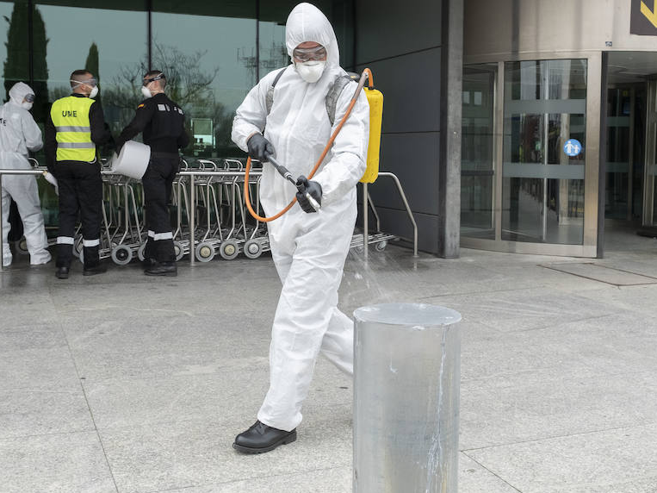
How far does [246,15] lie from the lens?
11506mm

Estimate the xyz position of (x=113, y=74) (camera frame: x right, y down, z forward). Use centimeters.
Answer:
(-271, -216, 1085)

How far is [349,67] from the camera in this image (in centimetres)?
1223

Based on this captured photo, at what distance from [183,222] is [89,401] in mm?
6612

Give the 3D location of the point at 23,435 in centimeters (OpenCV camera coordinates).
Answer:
(-135, 84, 382)

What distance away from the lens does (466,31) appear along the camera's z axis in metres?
10.3

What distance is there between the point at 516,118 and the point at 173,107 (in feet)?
13.4

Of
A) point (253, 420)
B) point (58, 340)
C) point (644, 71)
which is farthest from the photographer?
point (644, 71)

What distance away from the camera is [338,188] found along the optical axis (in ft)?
11.7

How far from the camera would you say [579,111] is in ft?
31.4

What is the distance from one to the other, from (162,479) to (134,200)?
6317 millimetres

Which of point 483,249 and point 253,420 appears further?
point 483,249

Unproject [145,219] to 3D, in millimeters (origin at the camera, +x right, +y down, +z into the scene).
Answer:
(-2051, -304, 9655)

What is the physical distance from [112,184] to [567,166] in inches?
197

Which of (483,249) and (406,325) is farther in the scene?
(483,249)

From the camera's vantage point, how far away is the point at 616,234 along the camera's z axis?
1305cm

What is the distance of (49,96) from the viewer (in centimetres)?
1057

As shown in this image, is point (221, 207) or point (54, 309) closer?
point (54, 309)

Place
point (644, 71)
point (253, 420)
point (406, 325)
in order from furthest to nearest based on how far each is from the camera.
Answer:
1. point (644, 71)
2. point (253, 420)
3. point (406, 325)

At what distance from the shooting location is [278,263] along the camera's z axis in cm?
389

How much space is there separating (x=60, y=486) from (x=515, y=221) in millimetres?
7660

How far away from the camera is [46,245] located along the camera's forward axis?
917 centimetres

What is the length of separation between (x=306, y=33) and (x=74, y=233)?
5.17m
